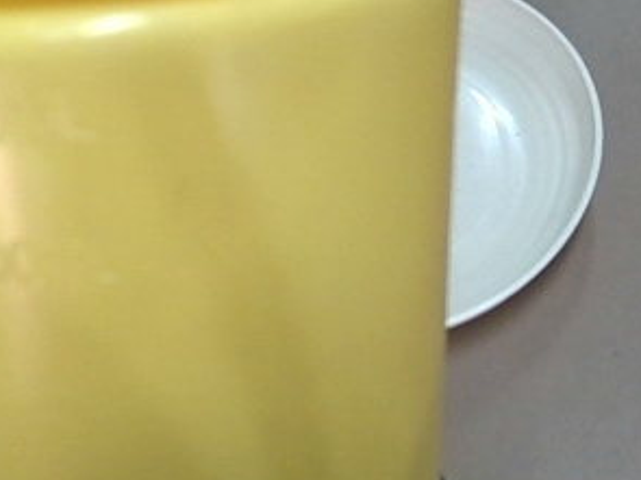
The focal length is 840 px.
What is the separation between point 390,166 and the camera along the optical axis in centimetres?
7.6

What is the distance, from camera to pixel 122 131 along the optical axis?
0.208ft

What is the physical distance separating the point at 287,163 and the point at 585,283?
30.1cm

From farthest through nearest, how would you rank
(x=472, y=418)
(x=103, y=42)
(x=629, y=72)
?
(x=629, y=72), (x=472, y=418), (x=103, y=42)

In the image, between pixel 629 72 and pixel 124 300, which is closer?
pixel 124 300

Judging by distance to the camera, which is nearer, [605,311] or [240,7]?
[240,7]

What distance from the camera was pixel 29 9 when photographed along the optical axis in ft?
0.198

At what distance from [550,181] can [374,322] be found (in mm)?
295

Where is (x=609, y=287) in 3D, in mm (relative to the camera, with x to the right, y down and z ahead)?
(117, 19, 344)

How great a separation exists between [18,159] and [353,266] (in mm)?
30

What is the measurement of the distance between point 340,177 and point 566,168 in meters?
0.305

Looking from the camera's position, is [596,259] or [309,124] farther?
[596,259]

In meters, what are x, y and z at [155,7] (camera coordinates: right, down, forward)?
(-0.012, -0.017, 0.061)

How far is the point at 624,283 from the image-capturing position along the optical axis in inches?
13.53

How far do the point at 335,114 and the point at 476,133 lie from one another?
0.327 metres

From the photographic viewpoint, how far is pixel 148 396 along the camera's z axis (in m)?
0.075

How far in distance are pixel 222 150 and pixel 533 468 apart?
282 mm

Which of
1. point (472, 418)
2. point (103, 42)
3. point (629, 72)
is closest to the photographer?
point (103, 42)

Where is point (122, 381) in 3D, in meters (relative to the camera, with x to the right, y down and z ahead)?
(-0.017, 0.012, 0.074)

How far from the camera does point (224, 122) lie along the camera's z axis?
6.5 cm

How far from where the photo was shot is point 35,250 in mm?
68

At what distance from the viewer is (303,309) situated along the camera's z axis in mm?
76

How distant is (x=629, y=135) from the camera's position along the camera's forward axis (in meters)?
0.375
